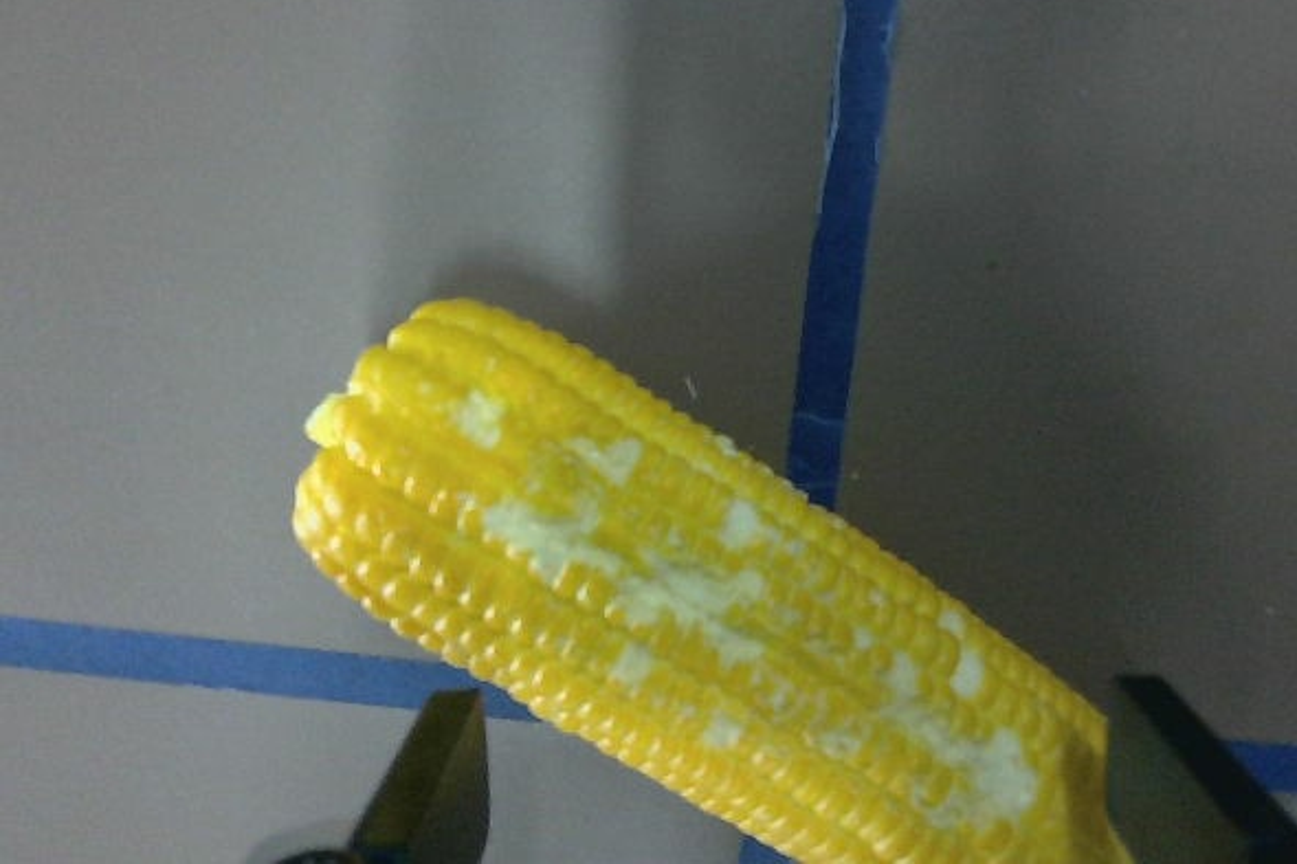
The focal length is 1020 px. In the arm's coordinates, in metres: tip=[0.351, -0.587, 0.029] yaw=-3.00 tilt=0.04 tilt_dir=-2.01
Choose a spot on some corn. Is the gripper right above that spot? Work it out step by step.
Corn: at (704, 625)
Spot straight below the gripper: (788, 706)
Error right in the picture ≈ -0.013 m
Error up in the picture ≈ 0.018 m
Picture right, in the arm's axes = (cos(yaw), sin(yaw)) = (cos(-3.00), sin(-3.00)) = (-0.990, -0.141)
Picture up, in the arm's axes = (-sin(yaw), cos(yaw)) = (0.141, -0.990)
Move = error right * picture right + error up * picture up = -0.013 * (-0.990, -0.141) + 0.018 * (0.141, -0.990) = (0.015, -0.016) m
Goal = tip + move = (0.351, -0.587) + (0.015, -0.016) = (0.366, -0.603) m
Length of the move = sqrt(0.015^2 + (-0.016)^2) = 0.022 m
Lined up (within 0.02 m)? 0.022 >= 0.02, so no
